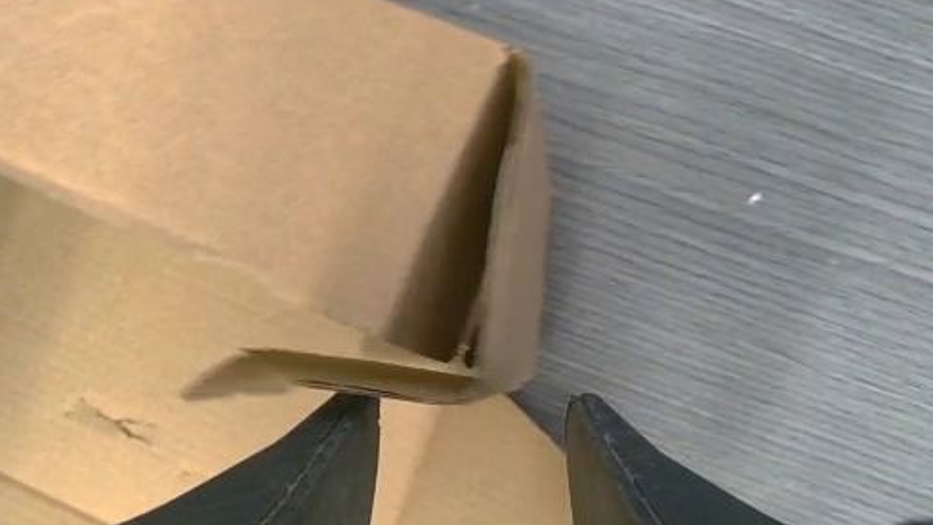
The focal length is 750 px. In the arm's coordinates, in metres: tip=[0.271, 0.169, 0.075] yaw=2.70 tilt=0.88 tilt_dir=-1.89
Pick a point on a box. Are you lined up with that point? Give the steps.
Box: pixel (245, 186)
Where the gripper would land if it went straight down: (505, 379)
Error right in the picture ≈ -0.029 m
Error up in the picture ≈ 0.037 m
Picture right, in the arm's axes = (cos(yaw), sin(yaw)) = (cos(2.70), sin(2.70)) = (-0.904, 0.427)
Picture up, in the arm's axes = (-sin(yaw), cos(yaw)) = (-0.427, -0.904)
Move = error right × picture right + error up × picture up = -0.029 × (-0.904, 0.427) + 0.037 × (-0.427, -0.904) = (0.010, -0.046) m
Target = tip + move = (0.271, 0.169) + (0.010, -0.046) = (0.281, 0.123) m
Distance to move = √(0.010² + (-0.046)²) = 0.047 m
Lined up (within 0.02 m)? 0.047 ≥ 0.02, so no
